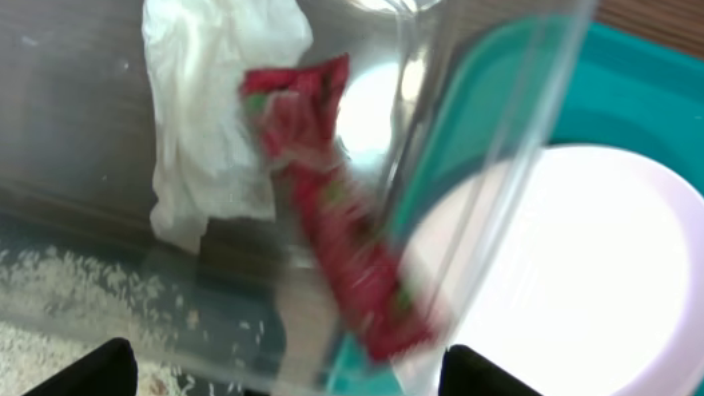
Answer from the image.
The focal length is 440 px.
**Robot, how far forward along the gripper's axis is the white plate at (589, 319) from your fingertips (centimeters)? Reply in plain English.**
Along the gripper's pointing direction, the white plate at (589, 319) lies ahead of the fingertips by 13.1 cm.

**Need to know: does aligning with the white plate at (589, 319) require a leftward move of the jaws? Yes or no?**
no

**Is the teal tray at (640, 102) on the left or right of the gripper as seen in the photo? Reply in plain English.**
Relative to my fingers, the teal tray at (640, 102) is on my right.

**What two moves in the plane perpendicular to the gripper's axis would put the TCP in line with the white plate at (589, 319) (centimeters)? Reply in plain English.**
To center the white plate at (589, 319) on the tool axis, the gripper moves 17.9 cm right and 9.9 cm down.

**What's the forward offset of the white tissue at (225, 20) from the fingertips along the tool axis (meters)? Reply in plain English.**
The axial distance from the jaws to the white tissue at (225, 20) is 0.135 m.

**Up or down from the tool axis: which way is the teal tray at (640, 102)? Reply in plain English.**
To aim directly at the teal tray at (640, 102), the end effector must shift, in its own frame, up.

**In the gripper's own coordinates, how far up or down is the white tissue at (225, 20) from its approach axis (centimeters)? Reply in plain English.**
The up/down offset of the white tissue at (225, 20) from the tool axis, in the gripper's frame, is 6.3 cm up.

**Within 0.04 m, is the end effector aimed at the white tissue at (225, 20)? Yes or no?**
no

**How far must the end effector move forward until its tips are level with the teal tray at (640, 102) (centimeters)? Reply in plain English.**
Counting only the direction the gripper points, the teal tray at (640, 102) is ahead of the jaw tips by 16.2 cm.

